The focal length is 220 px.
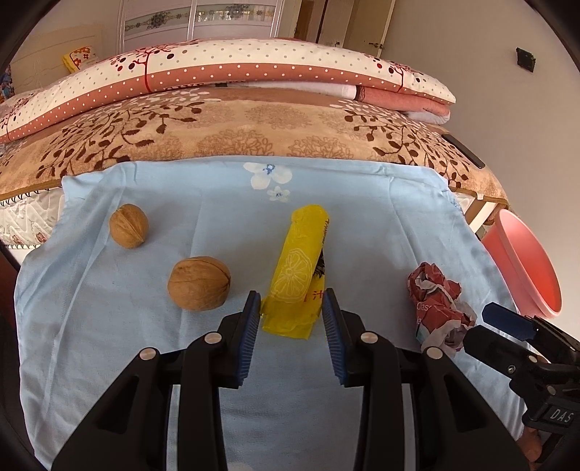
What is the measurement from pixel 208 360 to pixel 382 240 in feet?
0.601

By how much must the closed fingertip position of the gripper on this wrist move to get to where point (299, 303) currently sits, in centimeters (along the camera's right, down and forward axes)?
(0.5, 0.3, -0.5)

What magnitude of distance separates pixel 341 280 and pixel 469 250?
0.196 metres

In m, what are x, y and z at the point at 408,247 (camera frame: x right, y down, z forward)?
(0.117, 0.009, 0.200)

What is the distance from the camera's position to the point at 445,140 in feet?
1.558

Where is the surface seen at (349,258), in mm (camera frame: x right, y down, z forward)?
(49, 16, 179)

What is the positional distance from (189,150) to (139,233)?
0.521 ft

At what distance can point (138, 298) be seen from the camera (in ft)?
0.402

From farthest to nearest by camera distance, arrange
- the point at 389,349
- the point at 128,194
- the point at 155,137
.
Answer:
the point at 155,137, the point at 128,194, the point at 389,349

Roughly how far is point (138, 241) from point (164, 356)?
0.351 feet

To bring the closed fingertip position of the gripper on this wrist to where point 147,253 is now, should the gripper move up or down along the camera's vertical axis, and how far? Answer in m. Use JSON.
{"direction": "up", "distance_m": 0.024}

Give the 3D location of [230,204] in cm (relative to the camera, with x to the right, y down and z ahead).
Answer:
(-5.5, -3.2, 19.6)

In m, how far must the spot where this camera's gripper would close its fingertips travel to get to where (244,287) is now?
0.035

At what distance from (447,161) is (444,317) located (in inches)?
16.70

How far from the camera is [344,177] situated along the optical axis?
0.776 feet

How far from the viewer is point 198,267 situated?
0.116 m

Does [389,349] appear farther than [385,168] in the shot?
No

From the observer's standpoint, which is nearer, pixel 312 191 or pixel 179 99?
pixel 312 191

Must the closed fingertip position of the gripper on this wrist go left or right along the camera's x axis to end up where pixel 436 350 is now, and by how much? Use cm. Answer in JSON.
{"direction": "right", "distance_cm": 5.6}

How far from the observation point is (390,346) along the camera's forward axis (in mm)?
70

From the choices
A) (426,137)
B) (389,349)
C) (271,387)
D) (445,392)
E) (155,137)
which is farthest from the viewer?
(426,137)

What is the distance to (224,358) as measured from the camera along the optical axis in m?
0.069

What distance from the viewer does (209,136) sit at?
26.7cm

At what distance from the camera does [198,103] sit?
32.3 centimetres

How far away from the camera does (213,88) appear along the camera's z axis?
380mm

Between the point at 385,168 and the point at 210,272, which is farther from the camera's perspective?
the point at 385,168
